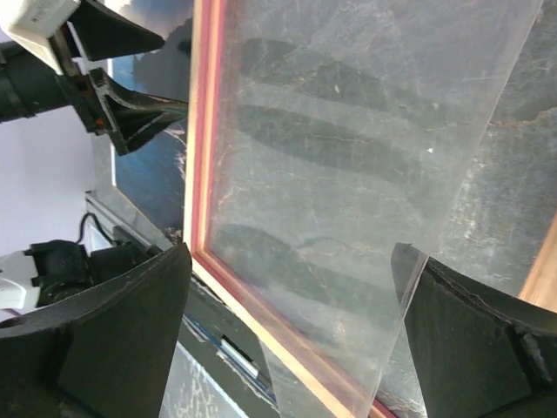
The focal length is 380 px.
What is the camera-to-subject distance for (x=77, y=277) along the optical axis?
1.719ft

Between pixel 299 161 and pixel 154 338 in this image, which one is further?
pixel 299 161

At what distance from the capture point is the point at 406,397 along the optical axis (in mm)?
242

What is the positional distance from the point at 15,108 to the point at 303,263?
261mm

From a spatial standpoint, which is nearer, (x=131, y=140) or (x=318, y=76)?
(x=318, y=76)

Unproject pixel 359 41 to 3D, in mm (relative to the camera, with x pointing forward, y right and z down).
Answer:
(231, 50, -104)

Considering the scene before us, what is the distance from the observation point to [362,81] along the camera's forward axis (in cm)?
23.4

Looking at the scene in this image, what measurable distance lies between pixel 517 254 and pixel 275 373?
25.3 cm

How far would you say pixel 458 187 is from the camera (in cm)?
19.6

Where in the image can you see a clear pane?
[364,131]

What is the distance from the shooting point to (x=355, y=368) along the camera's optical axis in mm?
276

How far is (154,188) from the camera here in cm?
52.1

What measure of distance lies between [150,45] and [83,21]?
7.0 centimetres

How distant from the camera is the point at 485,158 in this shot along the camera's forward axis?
183 millimetres

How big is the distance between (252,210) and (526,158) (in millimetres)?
229

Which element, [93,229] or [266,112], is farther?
[93,229]

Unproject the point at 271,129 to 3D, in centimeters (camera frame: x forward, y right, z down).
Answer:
(31.1, -0.6, -6.6)

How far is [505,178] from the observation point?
178mm
